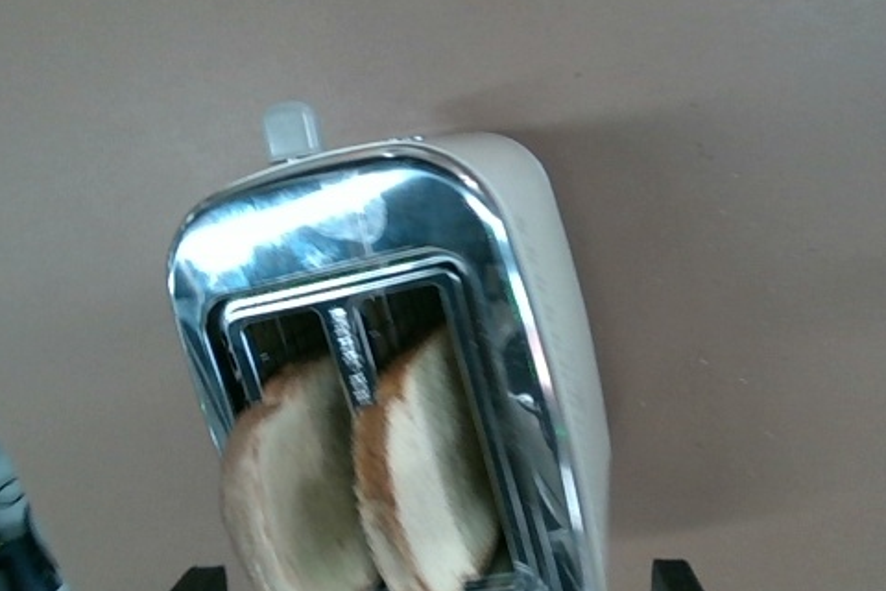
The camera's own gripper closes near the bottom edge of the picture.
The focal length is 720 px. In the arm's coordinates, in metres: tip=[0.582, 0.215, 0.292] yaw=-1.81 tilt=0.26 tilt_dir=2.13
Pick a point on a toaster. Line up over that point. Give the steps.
Toaster: at (539, 322)
Where the gripper would land: (518, 386)
Offset right in the image ≈ 0.007 m
Offset up in the image ≈ 0.024 m
Image right, in the arm's axes = (cos(yaw), sin(yaw)) = (cos(-1.81), sin(-1.81)) = (-0.237, -0.972)
Image up, in the arm's axes = (-sin(yaw), cos(yaw)) = (0.972, -0.237)
Move = offset right * image right + offset up * image up = 0.007 * (-0.237, -0.972) + 0.024 * (0.972, -0.237) = (0.022, -0.012) m
Target = tip + move = (0.582, 0.215) + (0.022, -0.012) = (0.604, 0.203) m
Length of the move = sqrt(0.022^2 + (-0.012)^2) = 0.025 m
Already lined up (within 0.02 m)? 0.025 >= 0.02, so no
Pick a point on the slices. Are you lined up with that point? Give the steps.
Slices: at (366, 495)
Where the gripper would land: (518, 386)
Offset right in the image ≈ -0.050 m
Offset up in the image ≈ -0.028 m
Image right, in the arm's axes = (cos(yaw), sin(yaw)) = (cos(-1.81), sin(-1.81)) = (-0.237, -0.972)
Image up, in the arm's axes = (-sin(yaw), cos(yaw)) = (0.972, -0.237)
Move = offset right * image right + offset up * image up = -0.050 * (-0.237, -0.972) + (-0.028) * (0.972, -0.237) = (-0.015, 0.055) m
Target = tip + move = (0.582, 0.215) + (-0.015, 0.055) = (0.567, 0.270) m
Length of the move = sqrt((-0.015)^2 + 0.055^2) = 0.057 m
Lined up (within 0.02 m)? 0.057 >= 0.02, so no
